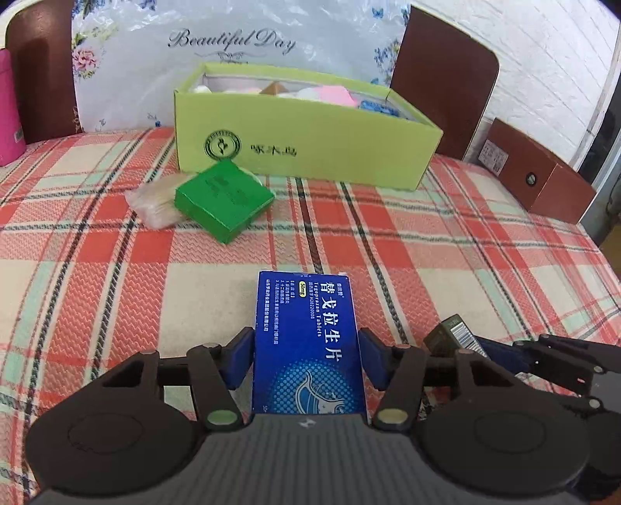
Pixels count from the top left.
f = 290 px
Q1. Is the surface at column 306, row 346 more distant from the camera than 10 in?
A1. no

Q2. Is the surface at column 104, row 324 more distant from the camera than 4.2 in?
A2. yes

Q3. Is the surface at column 463, row 381 more distant from the camera than 1.6 in?
A3. yes

Q4. Is the surface at column 154, row 154 more distant from the camera than 7 in?
A4. yes

Q5. Is the surface at column 227, row 192 more distant from the camera than 12 in?
A5. no

Q6. Is the surface at column 190, row 416 more distant from the camera than 3 in?
A6. yes

Q7. What depth does the camera see the surface at column 346, row 74 at?
A7. 13.8 in

